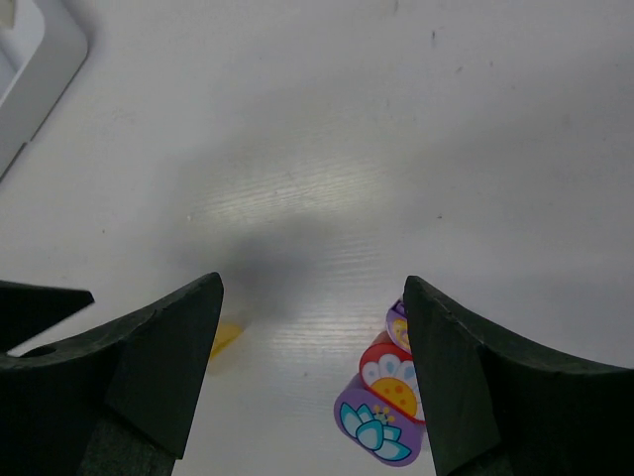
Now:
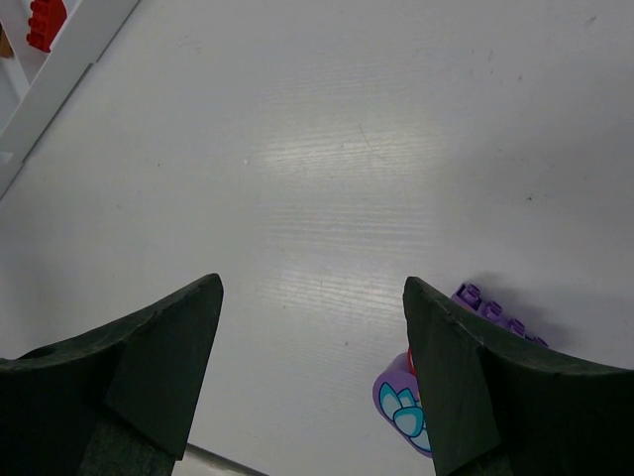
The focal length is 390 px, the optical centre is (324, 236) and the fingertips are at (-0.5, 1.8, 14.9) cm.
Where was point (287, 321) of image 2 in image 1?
[246, 363]
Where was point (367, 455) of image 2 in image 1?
out of view
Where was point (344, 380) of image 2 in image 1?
[307, 410]
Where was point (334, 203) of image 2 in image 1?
[275, 245]
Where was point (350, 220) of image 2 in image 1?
[291, 259]
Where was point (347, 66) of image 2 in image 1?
[270, 123]
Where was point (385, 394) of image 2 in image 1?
[346, 413]
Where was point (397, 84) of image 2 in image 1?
[316, 134]
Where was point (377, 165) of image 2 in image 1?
[309, 205]
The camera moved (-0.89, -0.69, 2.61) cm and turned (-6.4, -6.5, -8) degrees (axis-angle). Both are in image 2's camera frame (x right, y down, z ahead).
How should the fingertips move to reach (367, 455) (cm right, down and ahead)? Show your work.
Same point in image 1: out of view, so can't triangulate
Estimated depth ~ 29.5 cm
Right of the camera ~ 3.2 cm
Down from the camera ~ 16.8 cm
From the fingertips = (right, down, depth) - fingertips = (3.2, 16.8, 29.5) - (-0.5, 1.8, 14.9) = (3.7, 15.0, 14.6) cm
Between the fingers? no
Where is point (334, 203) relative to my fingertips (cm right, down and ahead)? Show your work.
Same point in image 1: (275, 245)
Lens distortion: small
Corrected for the turn = (275, 245) rotated by (6.4, 6.5, 8) degrees = (322, 198)
Parallax in x = 322 - 334 = -12 px
Pixels from centre = 322 - 324 = -2 px
Depth = (focal length * move right - pixels from centre * move ahead) / parallax = (390 * (-0.89) - (-2) * 2.61) / (-12) = (-347.1 - (-5.22)) / (-12) = -341.88 / (-12) = 28.5 cm
Right of the camera = (x - centre x) * depth / focal length = (334 - 324) * 28.5 / 390 = 0.7 cm
Down from the camera = (y - centre y) * depth / focal length = (203 - 236) * 28.5 / 390 = -2.4 cm
From the fingertips = (right, down, depth) - fingertips = (0.7, -2.4, 28.5) - (-0.5, 1.8, 14.9) = (1.2, -4.2, 13.6) cm
Between the fingers? no
